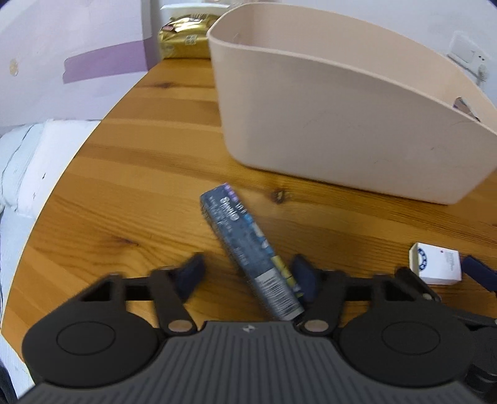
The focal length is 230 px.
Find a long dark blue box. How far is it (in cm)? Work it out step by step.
Pixel: (248, 248)
Opposite edges: (237, 264), (268, 242)
Size in the image = √((268 - 237)² + (264 - 242)²) = 38 px
Actual size ≈ 2.5 cm
Depth = focal length × actual size / size in the image = 230 × 2.5 / 38 = 15.1 cm
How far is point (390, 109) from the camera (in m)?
0.106
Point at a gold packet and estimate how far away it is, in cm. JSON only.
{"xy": [183, 39], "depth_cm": 31.6}
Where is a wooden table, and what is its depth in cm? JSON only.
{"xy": [139, 186], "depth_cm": 20.2}
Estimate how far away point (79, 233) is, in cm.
17.4
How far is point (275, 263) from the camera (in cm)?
14.3
